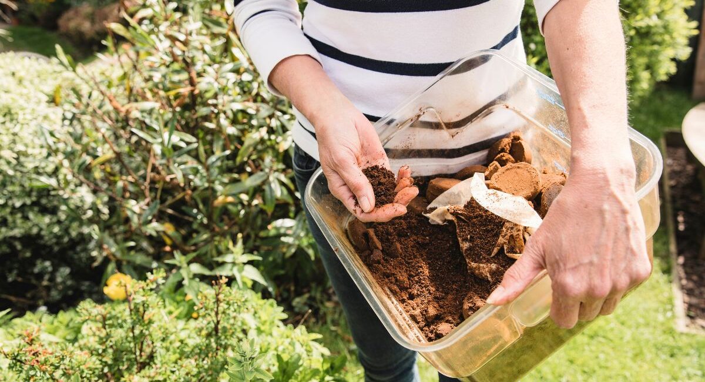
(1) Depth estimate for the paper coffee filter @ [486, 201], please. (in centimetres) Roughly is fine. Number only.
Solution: 82
